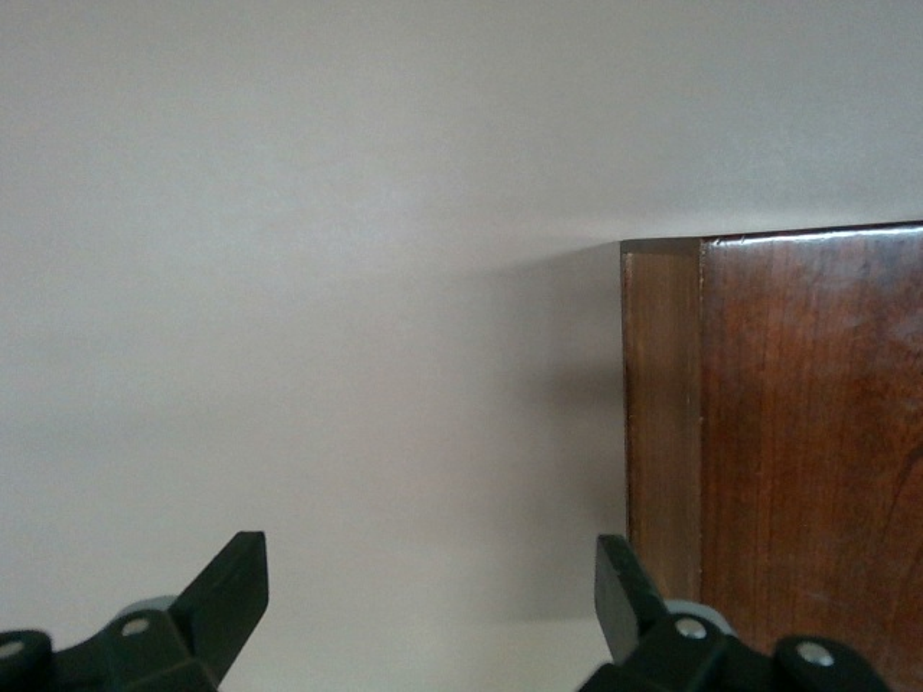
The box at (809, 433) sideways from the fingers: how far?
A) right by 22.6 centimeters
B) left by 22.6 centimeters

A

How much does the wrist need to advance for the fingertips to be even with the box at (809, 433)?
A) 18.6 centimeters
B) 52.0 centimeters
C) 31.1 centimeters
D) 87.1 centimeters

A

